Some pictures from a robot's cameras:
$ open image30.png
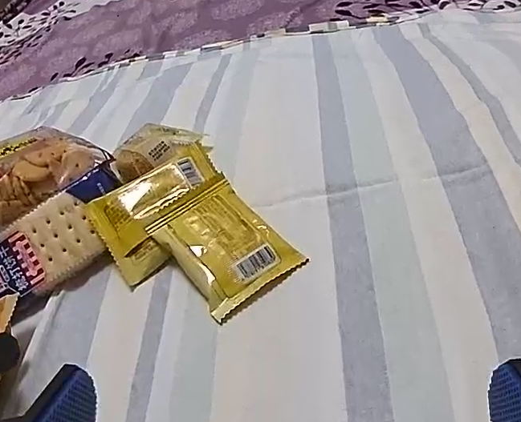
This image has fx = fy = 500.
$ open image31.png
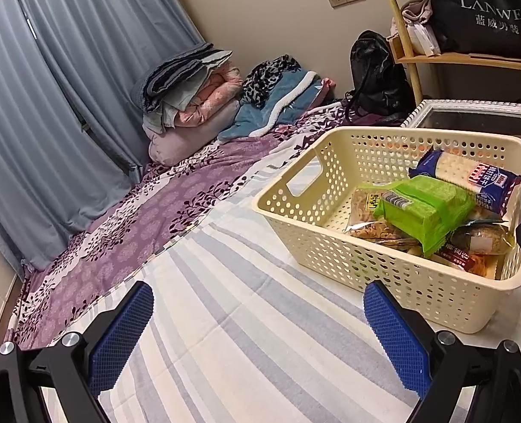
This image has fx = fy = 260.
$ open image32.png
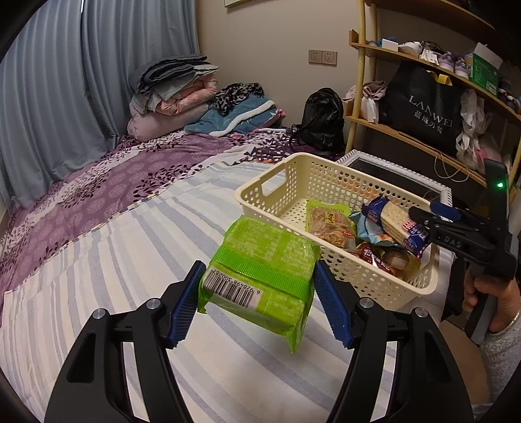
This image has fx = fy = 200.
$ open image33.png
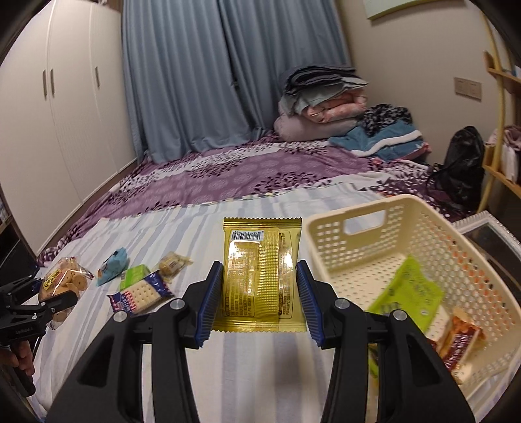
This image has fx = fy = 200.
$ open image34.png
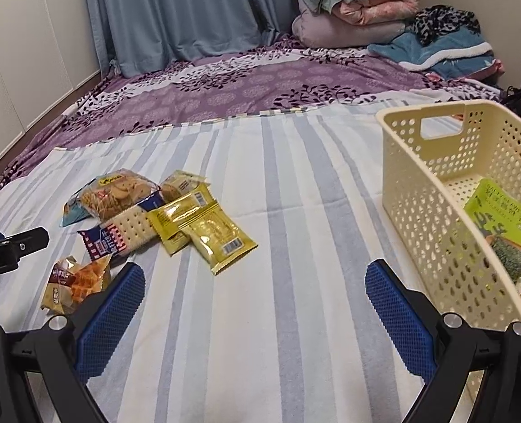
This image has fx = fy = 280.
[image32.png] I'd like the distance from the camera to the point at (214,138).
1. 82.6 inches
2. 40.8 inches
2
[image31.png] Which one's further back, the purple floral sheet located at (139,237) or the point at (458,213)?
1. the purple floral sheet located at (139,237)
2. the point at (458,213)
1
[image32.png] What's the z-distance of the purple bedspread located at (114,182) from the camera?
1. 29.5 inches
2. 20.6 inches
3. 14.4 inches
1
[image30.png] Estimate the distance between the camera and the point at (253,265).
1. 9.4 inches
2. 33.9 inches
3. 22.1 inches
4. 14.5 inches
1
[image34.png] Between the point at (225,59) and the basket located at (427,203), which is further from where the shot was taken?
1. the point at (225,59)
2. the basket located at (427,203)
1
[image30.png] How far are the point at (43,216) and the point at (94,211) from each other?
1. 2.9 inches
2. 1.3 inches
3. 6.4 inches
2
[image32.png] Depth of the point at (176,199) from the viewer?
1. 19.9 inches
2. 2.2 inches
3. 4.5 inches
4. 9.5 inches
1
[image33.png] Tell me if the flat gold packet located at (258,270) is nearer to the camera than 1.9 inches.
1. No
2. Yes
1
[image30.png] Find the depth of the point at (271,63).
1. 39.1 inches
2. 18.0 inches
2
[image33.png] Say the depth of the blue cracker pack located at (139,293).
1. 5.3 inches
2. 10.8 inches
2
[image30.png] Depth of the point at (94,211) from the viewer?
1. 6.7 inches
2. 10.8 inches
2
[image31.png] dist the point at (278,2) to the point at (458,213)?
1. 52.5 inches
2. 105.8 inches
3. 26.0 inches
1
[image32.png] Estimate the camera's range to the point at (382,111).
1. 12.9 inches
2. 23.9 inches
2
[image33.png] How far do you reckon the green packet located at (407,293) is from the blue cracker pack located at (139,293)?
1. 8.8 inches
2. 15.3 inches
2
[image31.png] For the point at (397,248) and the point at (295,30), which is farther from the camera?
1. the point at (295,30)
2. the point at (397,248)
1
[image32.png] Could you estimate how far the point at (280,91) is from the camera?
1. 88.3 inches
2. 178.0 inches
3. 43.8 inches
3
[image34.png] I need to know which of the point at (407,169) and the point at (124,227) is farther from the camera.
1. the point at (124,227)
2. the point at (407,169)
1
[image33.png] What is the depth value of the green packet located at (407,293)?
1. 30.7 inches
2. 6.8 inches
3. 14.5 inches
2
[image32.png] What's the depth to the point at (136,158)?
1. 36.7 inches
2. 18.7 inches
1
